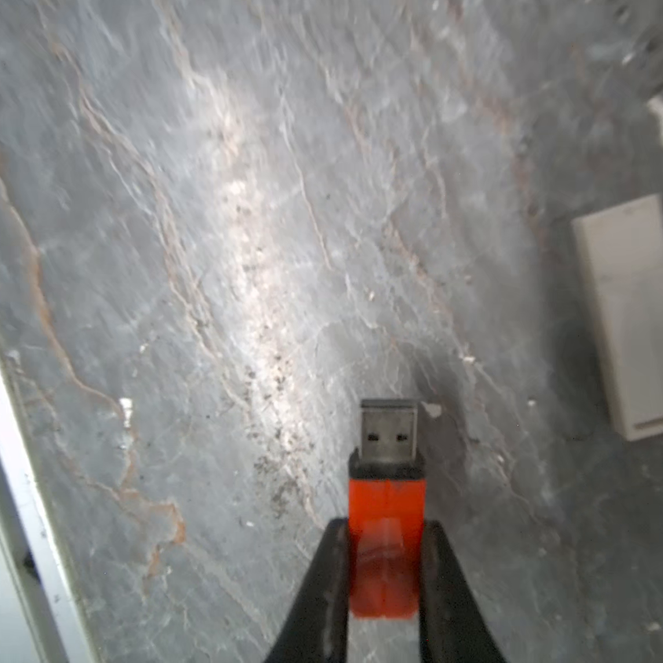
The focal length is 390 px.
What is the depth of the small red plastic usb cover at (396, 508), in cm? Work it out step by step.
Actual size ≈ 1.7 cm
Opposite edges: (348, 508), (423, 509)
Size in pixels = √((423 - 348)² + (509 - 508)²) = 75 px
Distance from the camera = focal length × actual size / size in pixels = 390 × 1.7 / 75 = 8.8 cm
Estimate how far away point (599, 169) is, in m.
0.099
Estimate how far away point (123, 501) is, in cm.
12.3
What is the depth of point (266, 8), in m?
0.097
